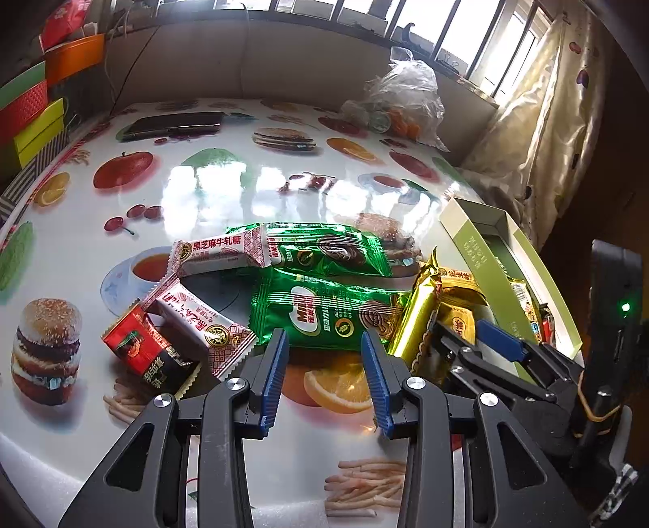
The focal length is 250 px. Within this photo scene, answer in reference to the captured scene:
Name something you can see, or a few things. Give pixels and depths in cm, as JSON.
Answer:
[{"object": "green foil Milo biscuit packet", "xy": [324, 317], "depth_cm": 15.3}]

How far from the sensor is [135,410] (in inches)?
3.78

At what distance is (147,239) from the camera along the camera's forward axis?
0.539ft

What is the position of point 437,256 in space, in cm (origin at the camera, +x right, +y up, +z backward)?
(12.1, 1.8, -24.4)

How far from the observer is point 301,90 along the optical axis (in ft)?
1.50

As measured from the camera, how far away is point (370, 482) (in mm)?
106

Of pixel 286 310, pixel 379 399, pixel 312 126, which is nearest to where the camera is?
pixel 379 399

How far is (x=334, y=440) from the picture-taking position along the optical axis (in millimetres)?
120

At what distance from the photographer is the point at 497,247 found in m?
0.30

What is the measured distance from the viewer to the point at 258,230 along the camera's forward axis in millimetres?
164

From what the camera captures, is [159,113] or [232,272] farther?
[159,113]

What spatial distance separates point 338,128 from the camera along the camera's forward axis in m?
0.40

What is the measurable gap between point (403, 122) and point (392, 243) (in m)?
0.37

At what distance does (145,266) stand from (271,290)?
9.9cm

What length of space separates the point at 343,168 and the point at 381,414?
29.4 centimetres

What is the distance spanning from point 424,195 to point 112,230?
37.5 centimetres

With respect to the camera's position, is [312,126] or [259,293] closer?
[259,293]

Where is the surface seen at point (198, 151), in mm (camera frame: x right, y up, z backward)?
(-153, 149, -253)
